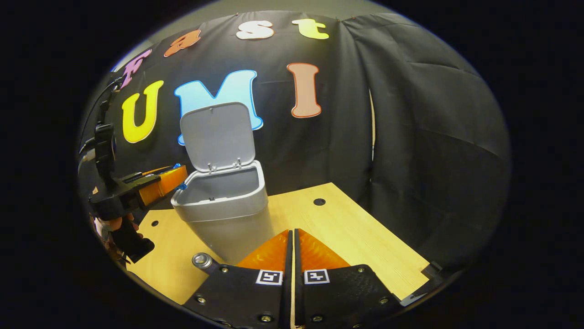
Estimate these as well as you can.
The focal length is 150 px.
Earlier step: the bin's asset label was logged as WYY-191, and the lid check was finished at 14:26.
Query: Given the wooden table at 351,233 and the point at 201,260, return the one farther from the camera. Tell me briefly.
Result: The wooden table, it's more distant.
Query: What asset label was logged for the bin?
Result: WYY-191
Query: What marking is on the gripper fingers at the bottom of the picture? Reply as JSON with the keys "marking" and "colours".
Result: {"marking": "square fiducial tags", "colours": ["black", "white"]}
Query: How far is the point at 334,115 to the wooden table at 351,233? Tell me briefly.
Result: It's about 22.0 inches.
Query: What's the distance from my viewpoint to the point at 394,123? Tell me briefly.
Result: Maybe 17.8 inches.
Query: Depth difference? the point at 334,115 vs. the point at 216,257. Tell me briefly.
Result: 11.1 inches more distance.
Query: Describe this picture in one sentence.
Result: A fisheye view shows a grey bin with its lid open on a light wooden table, with gripper jaws in front, another gripper at the left, and colourful letters on a black curtain behind.
